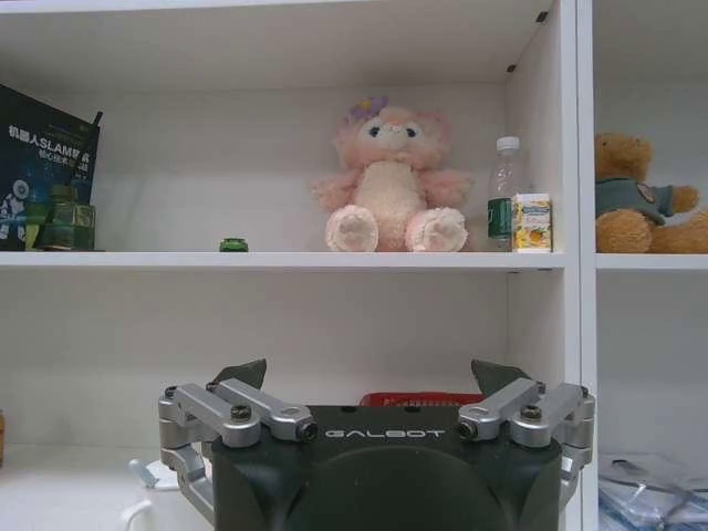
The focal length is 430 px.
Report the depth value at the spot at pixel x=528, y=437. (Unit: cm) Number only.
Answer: 11.9
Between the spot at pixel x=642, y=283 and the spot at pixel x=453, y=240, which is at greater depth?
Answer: spot at pixel x=642, y=283
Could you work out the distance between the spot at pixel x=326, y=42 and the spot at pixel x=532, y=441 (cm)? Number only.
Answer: 66.5
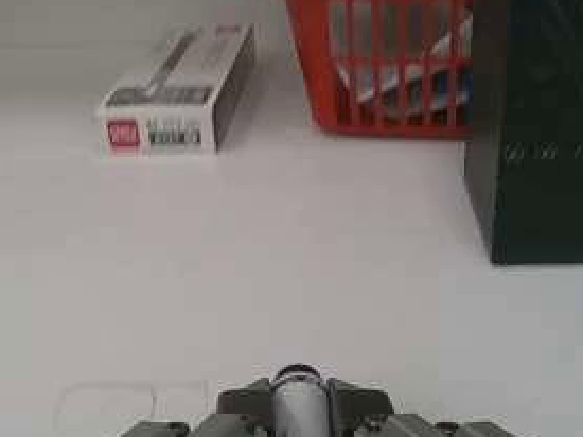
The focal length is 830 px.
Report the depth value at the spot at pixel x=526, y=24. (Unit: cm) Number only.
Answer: 25.1
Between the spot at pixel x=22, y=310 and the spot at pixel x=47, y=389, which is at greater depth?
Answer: spot at pixel x=22, y=310
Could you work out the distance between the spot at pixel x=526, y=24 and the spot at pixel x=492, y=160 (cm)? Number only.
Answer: 5.1
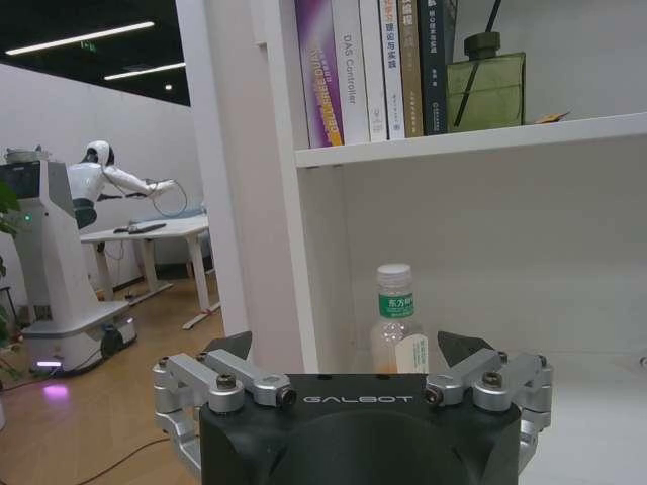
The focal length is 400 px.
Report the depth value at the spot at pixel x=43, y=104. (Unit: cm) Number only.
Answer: 356.5
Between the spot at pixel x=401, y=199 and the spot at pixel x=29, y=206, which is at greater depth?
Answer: spot at pixel x=29, y=206
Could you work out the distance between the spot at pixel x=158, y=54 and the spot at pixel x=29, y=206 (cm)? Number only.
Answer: 393.0
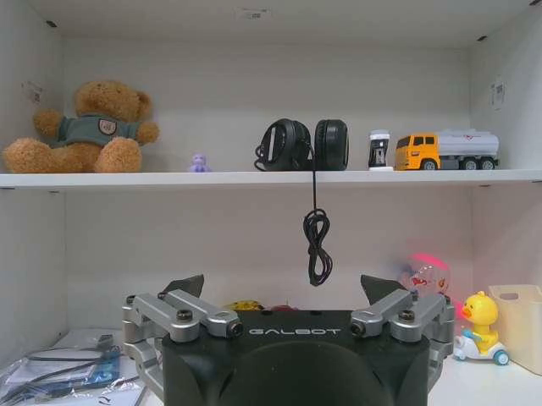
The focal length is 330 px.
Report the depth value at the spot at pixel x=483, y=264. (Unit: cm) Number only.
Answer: 77.3
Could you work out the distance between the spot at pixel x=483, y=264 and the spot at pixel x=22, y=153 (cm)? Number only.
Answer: 94.8
